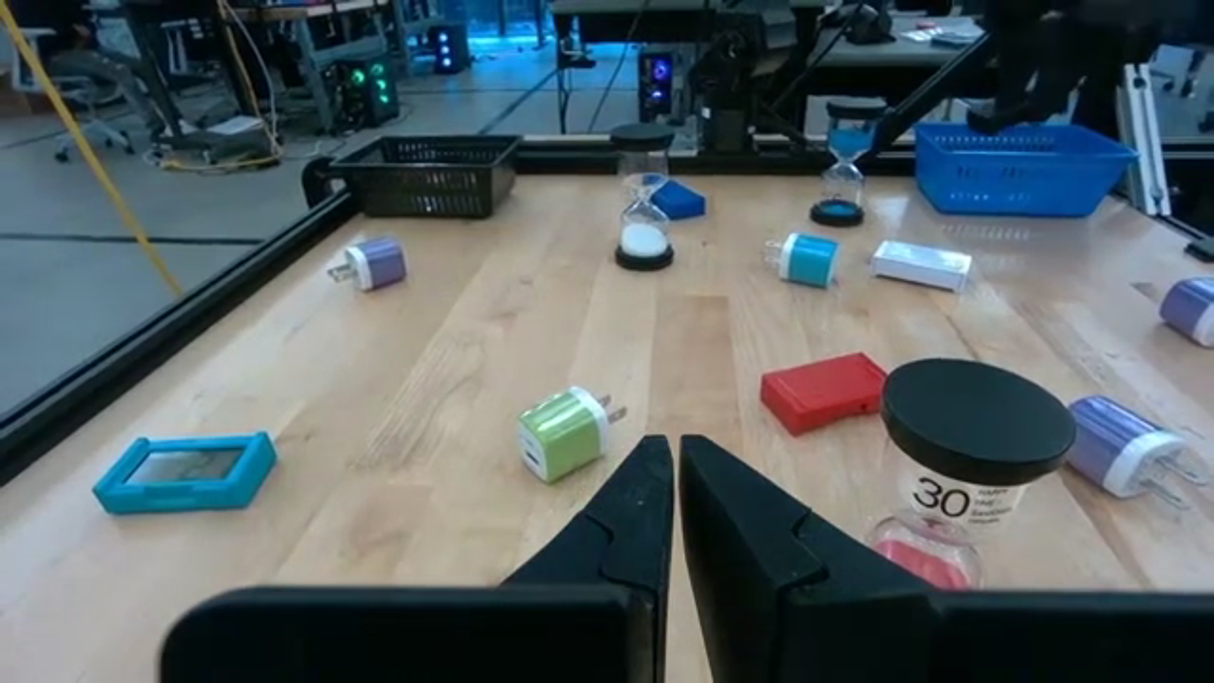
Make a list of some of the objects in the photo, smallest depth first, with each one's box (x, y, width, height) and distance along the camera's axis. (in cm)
purple usb charger: [1068, 395, 140, 113], 25.2 cm
green usb charger: [518, 387, 108, 97], 26.8 cm
blue digital timer: [93, 433, 184, 81], 27.4 cm
red box: [761, 353, 125, 83], 30.6 cm
white box: [871, 241, 100, 51], 41.6 cm
blue usb charger: [764, 233, 74, 55], 42.7 cm
hourglass: [611, 123, 64, 148], 43.3 cm
purple usb charger: [328, 237, 80, 55], 44.3 cm
hourglass: [810, 99, 76, 129], 50.2 cm
blue plastic basket: [916, 123, 220, 95], 50.4 cm
black plastic basket: [330, 137, 190, 81], 54.8 cm
blue block: [653, 180, 53, 40], 55.2 cm
black computer tower: [326, 53, 74, 76], 390.8 cm
black computer tower: [429, 25, 43, 49], 459.1 cm

